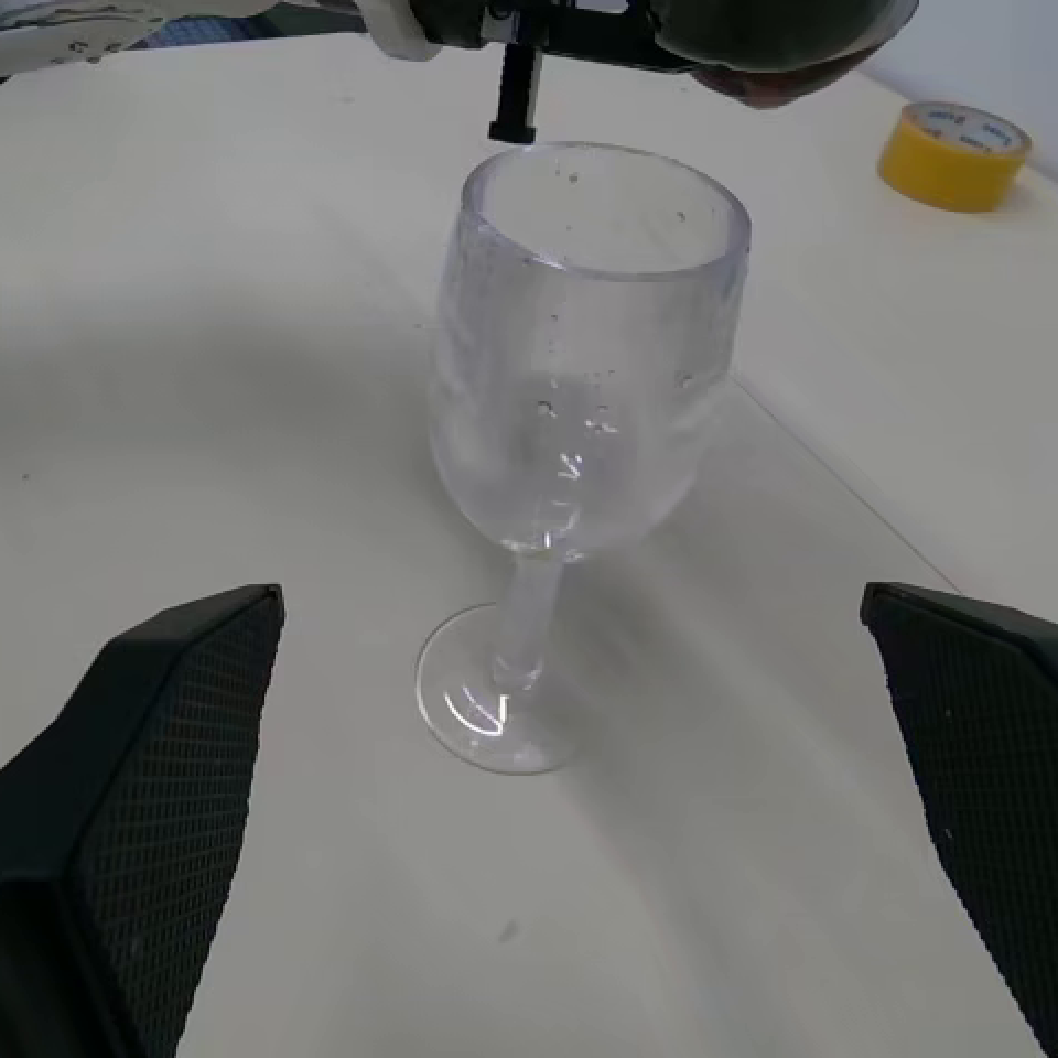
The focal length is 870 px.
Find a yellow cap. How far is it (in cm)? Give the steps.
Location: (953, 155)
Edges: (896, 129), (1010, 183)
Apparent size = sqrt((1010 - 896)^2 + (183 - 129)^2) = 126 px
Actual size ≈ 8.0 cm
Distance from the camera = focal length * actual size / apparent size = 870 * 8.0 / 126 = 55.2 cm
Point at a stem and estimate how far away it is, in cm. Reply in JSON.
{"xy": [523, 627], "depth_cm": 28.3}
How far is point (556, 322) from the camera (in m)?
0.172
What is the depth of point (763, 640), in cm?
31.8
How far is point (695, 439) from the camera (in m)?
0.208
